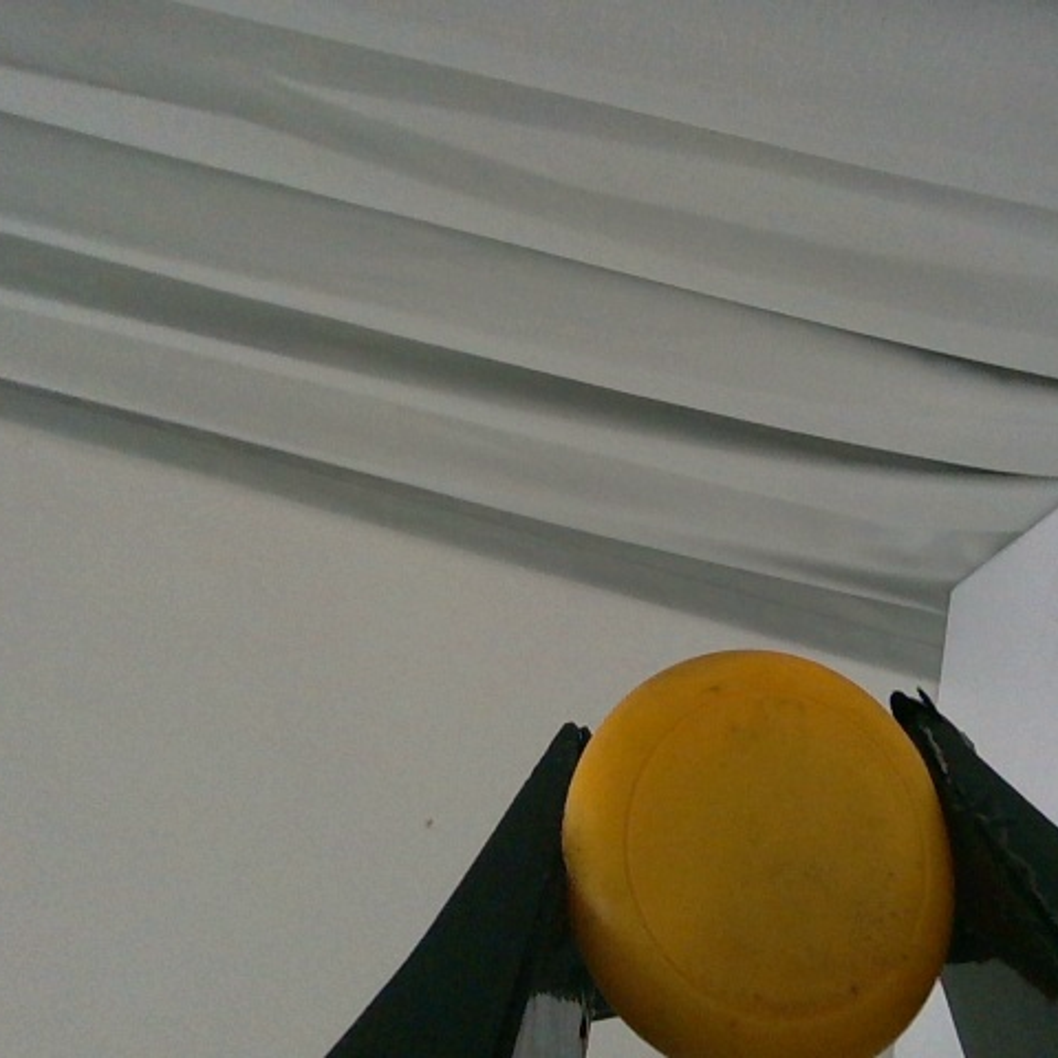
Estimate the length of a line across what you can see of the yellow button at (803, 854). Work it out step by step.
Actual size ≈ 3.5 cm
Endpoints: (565, 854), (948, 854)
Size in the image = 948 − 565 = 383 px
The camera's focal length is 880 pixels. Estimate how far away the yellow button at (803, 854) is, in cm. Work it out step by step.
Depth = focal length × actual size ÷ size in the image = 880 × 3.5 ÷ 383 = 8.0 cm
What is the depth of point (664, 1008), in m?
0.071
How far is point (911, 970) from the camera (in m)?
0.074
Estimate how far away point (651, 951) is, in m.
0.072
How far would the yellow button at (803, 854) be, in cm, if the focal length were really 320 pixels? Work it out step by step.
Depth = focal length × actual size ÷ size in the image = 320 × 3.5 ÷ 383 = 2.9 cm
